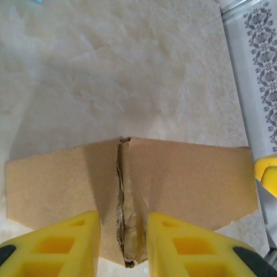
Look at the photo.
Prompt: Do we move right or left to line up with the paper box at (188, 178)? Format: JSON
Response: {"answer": "right"}

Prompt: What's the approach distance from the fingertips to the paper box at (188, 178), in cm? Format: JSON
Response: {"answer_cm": 3.2}

